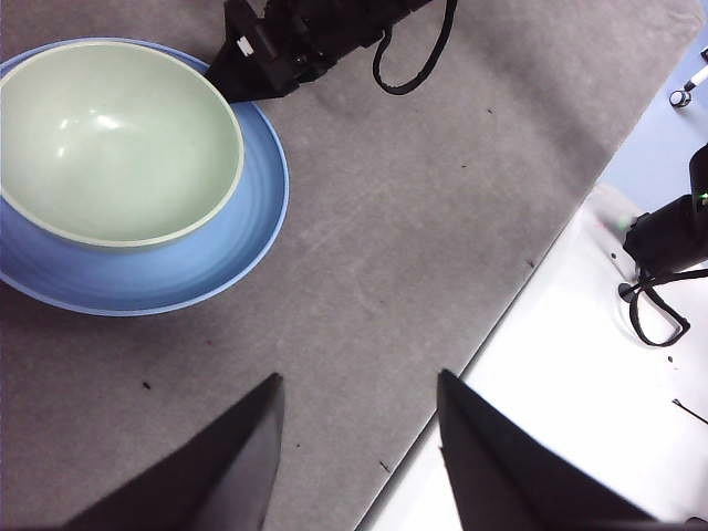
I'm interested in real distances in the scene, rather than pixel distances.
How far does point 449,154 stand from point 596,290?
7.26 inches

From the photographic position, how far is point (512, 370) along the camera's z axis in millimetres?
399

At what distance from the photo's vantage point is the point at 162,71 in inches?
12.62

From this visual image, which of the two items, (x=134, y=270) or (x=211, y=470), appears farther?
(x=134, y=270)

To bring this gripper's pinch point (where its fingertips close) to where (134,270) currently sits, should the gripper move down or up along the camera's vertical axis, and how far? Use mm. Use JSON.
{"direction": "up", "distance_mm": 27}

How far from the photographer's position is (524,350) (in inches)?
16.13

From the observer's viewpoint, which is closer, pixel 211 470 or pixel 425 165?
pixel 211 470

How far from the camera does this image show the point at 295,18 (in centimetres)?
31.2

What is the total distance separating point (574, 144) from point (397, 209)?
0.789ft

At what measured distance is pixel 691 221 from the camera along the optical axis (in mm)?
442

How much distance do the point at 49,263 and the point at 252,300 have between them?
0.120m

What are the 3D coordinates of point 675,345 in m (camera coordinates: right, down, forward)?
(0.294, 0.075, 0.474)

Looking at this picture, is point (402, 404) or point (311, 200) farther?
point (311, 200)

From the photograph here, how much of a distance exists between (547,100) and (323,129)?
0.270m

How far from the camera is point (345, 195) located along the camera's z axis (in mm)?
402

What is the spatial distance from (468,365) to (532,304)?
0.088 m

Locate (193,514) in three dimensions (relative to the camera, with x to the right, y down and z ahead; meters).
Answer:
(-0.024, 0.035, 0.072)

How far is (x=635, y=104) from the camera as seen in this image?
600 millimetres

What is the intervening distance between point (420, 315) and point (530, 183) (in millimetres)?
193

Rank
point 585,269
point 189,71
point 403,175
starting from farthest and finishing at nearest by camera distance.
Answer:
point 585,269
point 403,175
point 189,71

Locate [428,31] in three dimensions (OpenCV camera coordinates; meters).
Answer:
(0.067, -0.238, 0.510)

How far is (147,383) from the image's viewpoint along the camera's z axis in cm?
30.2

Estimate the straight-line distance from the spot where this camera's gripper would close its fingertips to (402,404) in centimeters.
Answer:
24.4

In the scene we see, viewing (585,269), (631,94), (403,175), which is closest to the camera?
(403,175)

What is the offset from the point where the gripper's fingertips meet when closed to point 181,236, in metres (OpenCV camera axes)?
(-0.107, -0.047, 0.172)

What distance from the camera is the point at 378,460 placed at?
335 millimetres

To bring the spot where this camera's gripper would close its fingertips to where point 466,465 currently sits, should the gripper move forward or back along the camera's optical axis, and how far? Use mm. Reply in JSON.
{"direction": "back", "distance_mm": 26}
